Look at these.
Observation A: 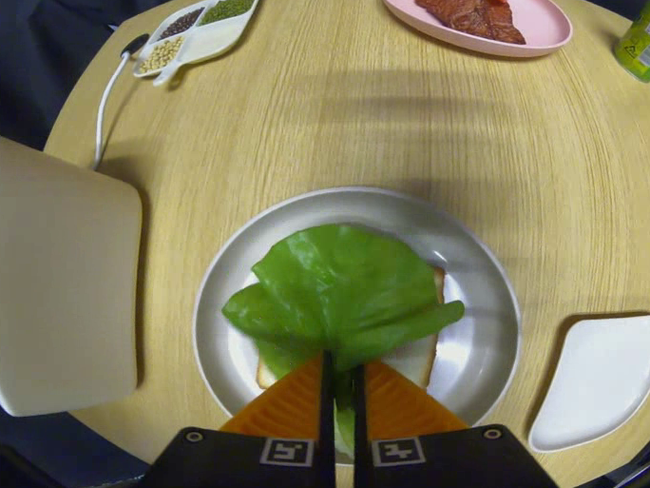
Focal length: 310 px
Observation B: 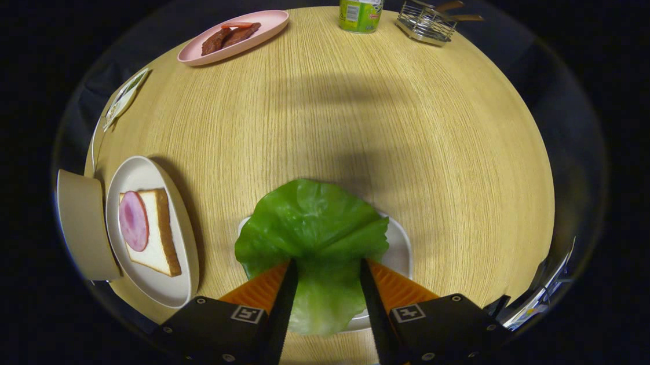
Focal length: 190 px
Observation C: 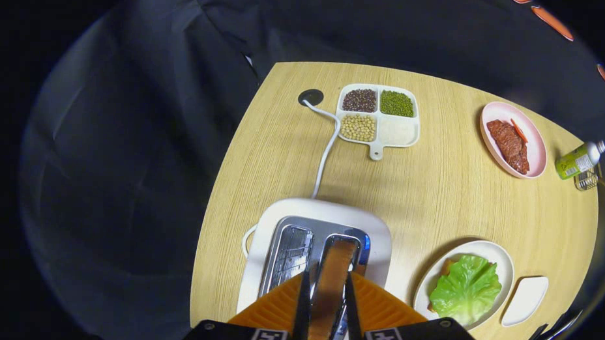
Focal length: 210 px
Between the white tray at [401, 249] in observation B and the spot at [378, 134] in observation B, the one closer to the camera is the white tray at [401, 249] in observation B.
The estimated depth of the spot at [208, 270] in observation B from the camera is 5.8 in.
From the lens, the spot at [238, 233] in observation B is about 6.0 in away.
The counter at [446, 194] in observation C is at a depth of 12.3 in.
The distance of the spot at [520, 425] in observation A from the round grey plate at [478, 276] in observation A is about 5.7 in.
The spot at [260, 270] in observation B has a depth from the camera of 5.2 in.
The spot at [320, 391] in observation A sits 4.3 in from the camera.
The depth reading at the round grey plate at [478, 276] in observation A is 6.7 in.
